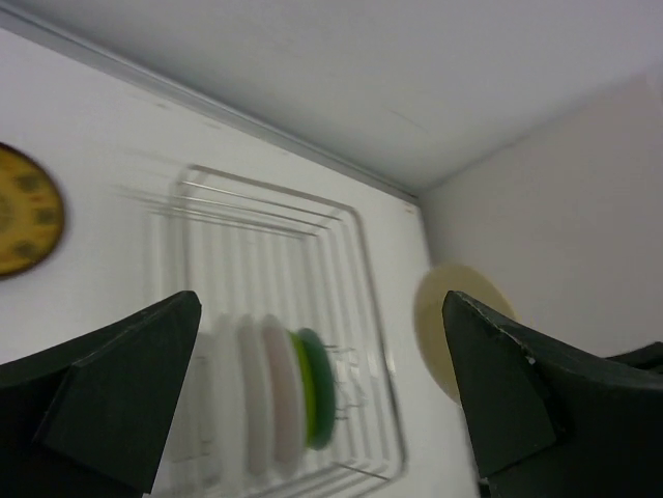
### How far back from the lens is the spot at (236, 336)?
Approximately 15.4 inches.

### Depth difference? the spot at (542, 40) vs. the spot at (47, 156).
My estimate is 8.6 inches.

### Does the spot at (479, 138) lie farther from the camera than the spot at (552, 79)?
yes

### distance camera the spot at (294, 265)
26.1 inches.

